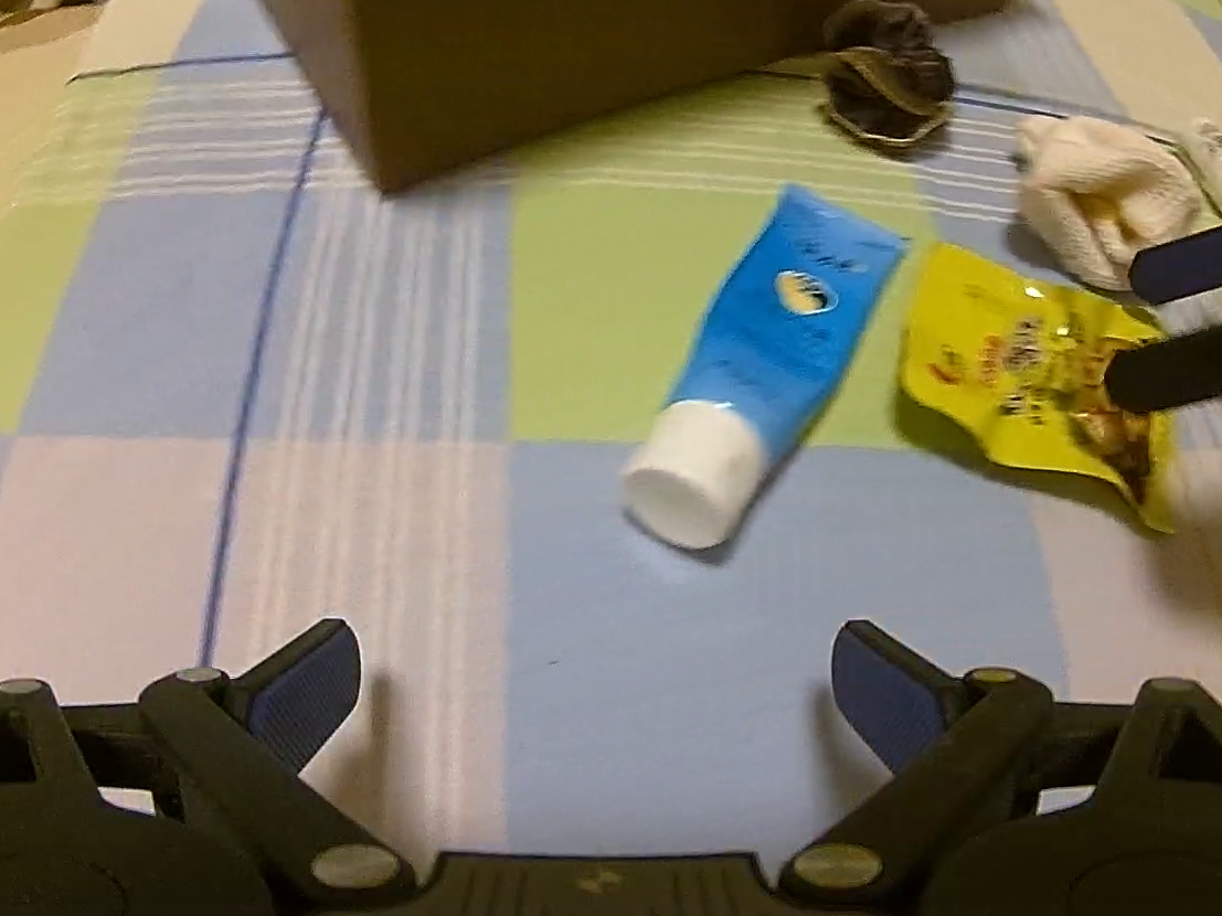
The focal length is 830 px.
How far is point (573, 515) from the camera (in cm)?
20.2
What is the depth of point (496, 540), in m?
0.197
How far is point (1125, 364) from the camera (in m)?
0.179
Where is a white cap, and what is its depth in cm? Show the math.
Location: (695, 475)
Edges: (657, 535), (731, 408)
Size in the image = √((731 − 657)² + (535 − 408)²) = 147 px
Actual size ≈ 3.5 cm
Depth = focal length × actual size ÷ size in the image = 830 × 3.5 ÷ 147 = 19.8 cm
